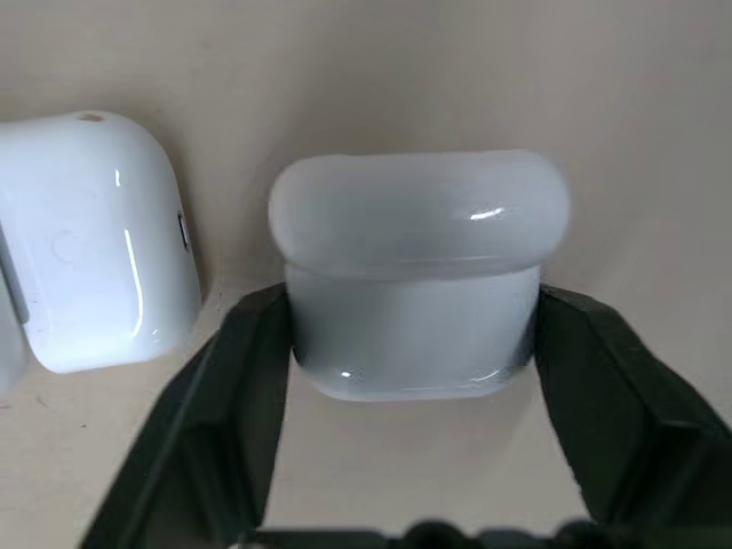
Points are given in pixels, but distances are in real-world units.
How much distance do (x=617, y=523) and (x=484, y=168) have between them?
0.199 ft

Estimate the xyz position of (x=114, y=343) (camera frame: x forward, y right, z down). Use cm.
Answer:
(8.0, -4.5, 1.2)

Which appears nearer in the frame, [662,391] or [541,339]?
[662,391]

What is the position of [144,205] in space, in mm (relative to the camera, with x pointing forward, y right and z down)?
(81, -40, -13)

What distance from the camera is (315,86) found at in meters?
0.085

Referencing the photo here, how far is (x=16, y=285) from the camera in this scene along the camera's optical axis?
0.077 metres

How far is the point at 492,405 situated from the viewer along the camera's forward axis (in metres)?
0.095

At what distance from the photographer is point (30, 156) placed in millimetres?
72

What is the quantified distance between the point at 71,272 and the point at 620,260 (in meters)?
0.101

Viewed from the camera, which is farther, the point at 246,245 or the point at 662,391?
the point at 246,245

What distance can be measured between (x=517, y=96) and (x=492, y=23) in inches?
0.59

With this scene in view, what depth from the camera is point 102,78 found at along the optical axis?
0.085 m

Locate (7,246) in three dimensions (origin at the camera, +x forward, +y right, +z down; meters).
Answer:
(0.074, -0.060, -0.005)

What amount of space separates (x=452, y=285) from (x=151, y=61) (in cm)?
7.1

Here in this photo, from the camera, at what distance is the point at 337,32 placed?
8.5cm

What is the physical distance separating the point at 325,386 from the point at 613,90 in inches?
3.17

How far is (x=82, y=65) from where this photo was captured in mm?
85

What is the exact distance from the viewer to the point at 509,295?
83mm

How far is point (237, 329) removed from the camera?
82mm

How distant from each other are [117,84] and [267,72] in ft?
0.095
